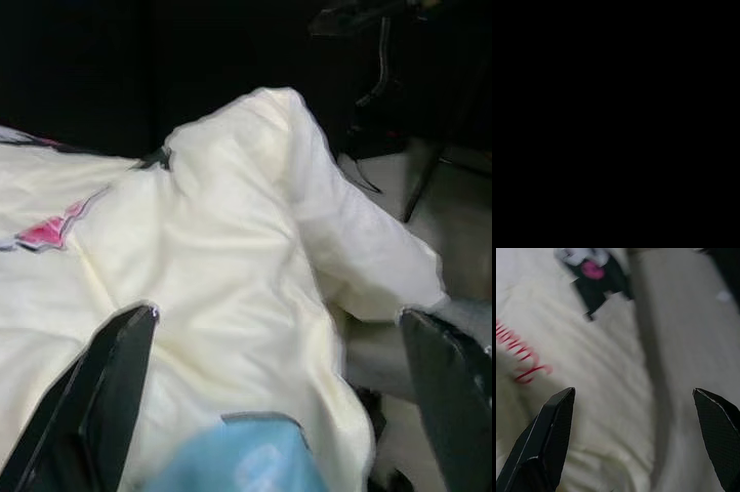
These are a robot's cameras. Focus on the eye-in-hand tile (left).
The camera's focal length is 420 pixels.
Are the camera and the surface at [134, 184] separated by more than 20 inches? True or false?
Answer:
False
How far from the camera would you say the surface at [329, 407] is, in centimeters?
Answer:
17.6
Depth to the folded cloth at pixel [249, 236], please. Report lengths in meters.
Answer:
0.215
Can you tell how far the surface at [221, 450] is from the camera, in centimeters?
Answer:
12.1
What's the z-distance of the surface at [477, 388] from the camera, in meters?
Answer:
0.079
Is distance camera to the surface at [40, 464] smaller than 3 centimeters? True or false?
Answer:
False
